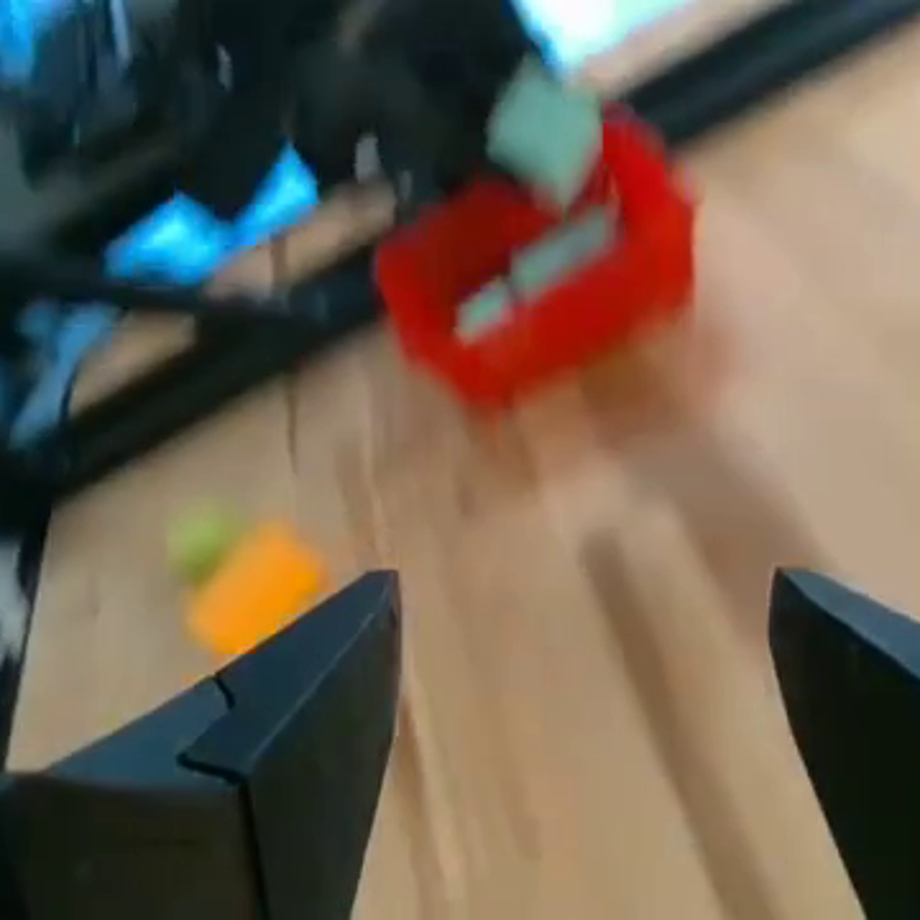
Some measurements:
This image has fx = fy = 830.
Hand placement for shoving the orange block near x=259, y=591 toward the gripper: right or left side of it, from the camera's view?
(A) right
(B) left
B
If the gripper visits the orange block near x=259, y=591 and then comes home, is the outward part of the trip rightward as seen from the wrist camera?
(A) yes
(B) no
B
